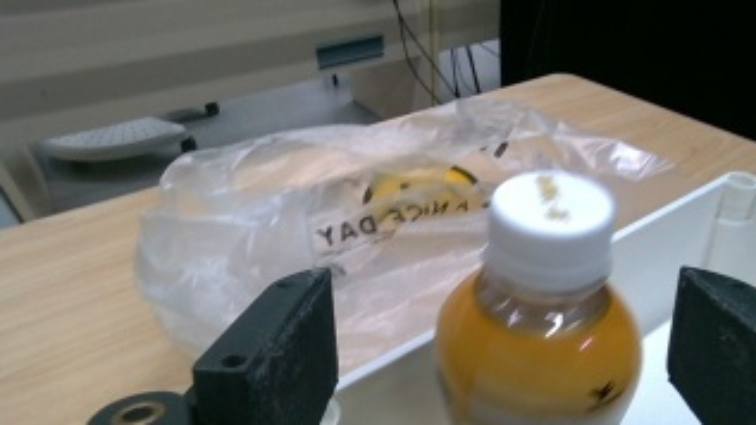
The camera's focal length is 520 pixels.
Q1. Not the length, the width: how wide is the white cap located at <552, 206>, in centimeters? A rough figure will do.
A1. 3 centimeters, roughly.

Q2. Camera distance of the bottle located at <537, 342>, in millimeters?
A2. Close to 127 millimeters.

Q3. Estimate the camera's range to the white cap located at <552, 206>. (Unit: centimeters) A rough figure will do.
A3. I'd estimate 12 centimeters.

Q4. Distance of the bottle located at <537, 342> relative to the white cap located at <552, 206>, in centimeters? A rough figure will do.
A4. They're about 3 centimeters apart.

